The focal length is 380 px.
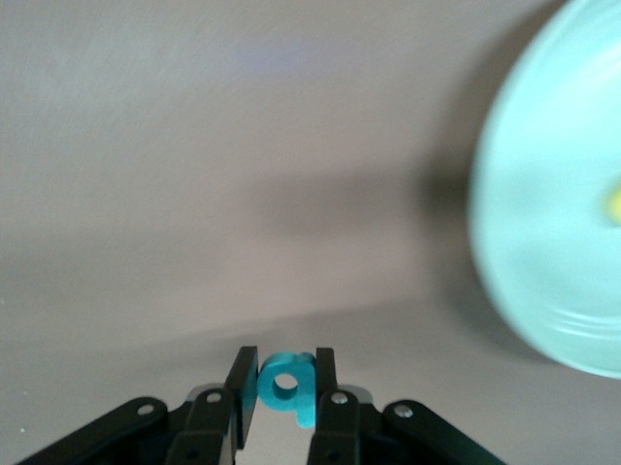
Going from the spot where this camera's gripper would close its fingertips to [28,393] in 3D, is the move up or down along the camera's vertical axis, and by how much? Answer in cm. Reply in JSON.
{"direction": "down", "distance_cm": 2.7}

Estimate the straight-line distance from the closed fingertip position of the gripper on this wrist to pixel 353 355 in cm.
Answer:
5.2

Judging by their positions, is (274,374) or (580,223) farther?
(580,223)

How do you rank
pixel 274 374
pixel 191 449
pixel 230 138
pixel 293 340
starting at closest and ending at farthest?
pixel 191 449, pixel 274 374, pixel 230 138, pixel 293 340

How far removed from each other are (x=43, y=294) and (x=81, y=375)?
0.05 metres

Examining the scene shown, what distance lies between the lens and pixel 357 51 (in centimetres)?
16.4

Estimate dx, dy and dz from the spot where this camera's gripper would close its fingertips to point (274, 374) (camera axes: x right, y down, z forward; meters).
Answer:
(-0.004, -0.006, -0.021)

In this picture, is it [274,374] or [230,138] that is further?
[230,138]

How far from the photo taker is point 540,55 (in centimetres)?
15.4

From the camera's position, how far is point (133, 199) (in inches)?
6.96

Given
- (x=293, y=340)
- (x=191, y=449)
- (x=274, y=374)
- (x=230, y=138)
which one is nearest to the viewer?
(x=191, y=449)

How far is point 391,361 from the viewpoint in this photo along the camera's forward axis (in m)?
0.20

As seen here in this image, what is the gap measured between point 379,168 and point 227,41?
88 millimetres

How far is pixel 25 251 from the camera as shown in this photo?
18.1 centimetres

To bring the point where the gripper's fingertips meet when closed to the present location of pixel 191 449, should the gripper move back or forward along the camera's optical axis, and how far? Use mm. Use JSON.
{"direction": "back", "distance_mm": 75}

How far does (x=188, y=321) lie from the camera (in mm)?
195

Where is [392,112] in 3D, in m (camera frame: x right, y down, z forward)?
(0.036, -0.055, 0.171)

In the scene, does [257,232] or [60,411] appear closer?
[257,232]

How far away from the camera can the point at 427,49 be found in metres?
0.16

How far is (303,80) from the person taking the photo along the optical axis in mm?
166

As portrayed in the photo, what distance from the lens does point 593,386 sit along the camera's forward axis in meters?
0.21

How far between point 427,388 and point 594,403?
0.327 ft

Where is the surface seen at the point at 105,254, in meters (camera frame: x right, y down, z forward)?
(-0.102, 0.010, 0.183)

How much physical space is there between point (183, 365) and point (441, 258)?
0.15 meters

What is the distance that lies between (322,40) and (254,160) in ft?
0.20

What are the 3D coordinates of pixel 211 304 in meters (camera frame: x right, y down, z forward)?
(-0.052, 0.036, 0.193)
